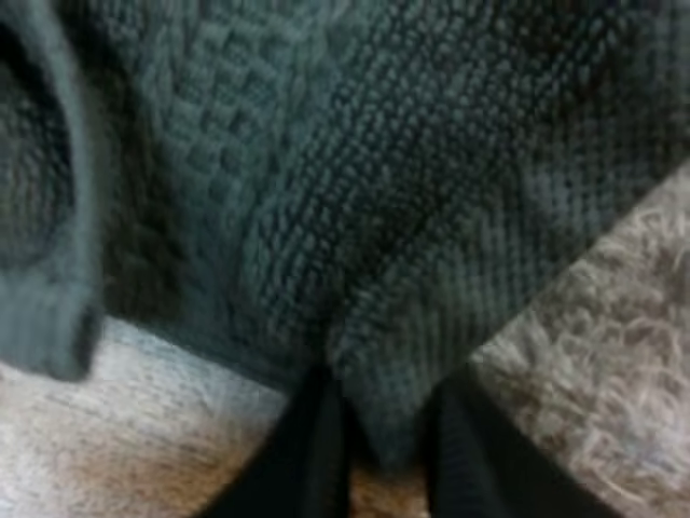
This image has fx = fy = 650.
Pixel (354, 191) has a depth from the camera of 11cm.
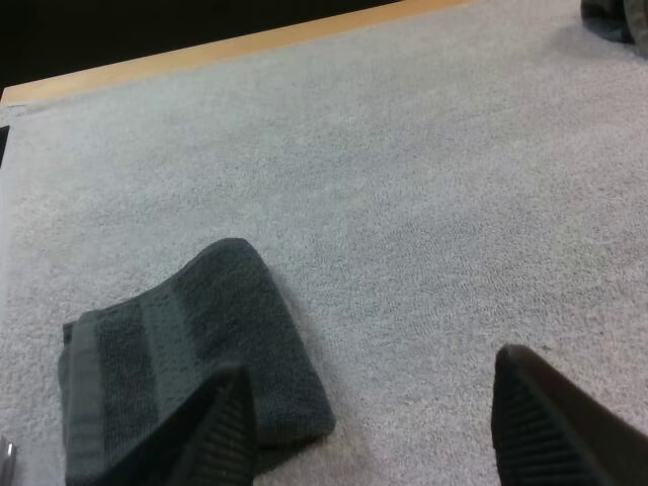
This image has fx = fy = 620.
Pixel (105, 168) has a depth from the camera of 51cm.
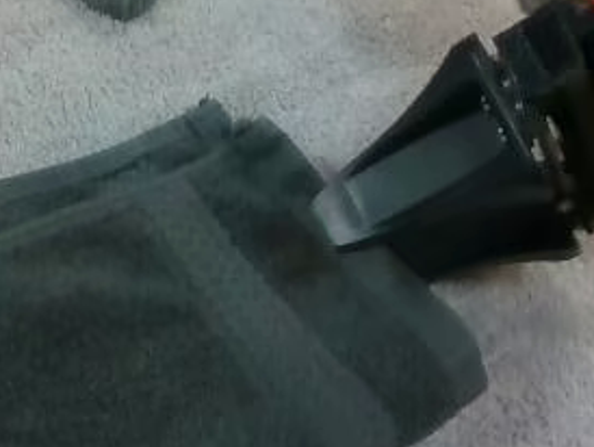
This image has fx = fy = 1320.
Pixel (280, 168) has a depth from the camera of 45cm.
